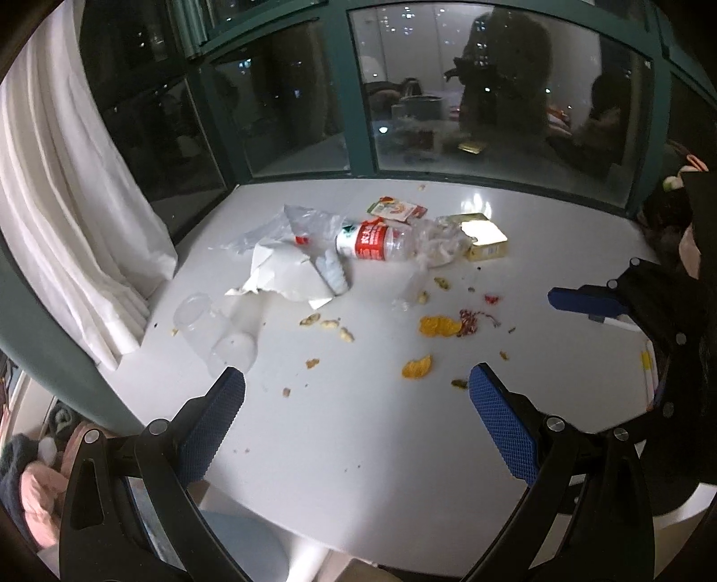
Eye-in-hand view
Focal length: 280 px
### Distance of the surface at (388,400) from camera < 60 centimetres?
yep

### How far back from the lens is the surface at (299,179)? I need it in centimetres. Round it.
82 centimetres or so.

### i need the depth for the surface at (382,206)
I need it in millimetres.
The surface at (382,206) sits about 595 millimetres away.

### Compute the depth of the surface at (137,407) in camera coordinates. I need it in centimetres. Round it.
Around 35 centimetres.

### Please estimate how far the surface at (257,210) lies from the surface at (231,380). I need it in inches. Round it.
Just about 28 inches.

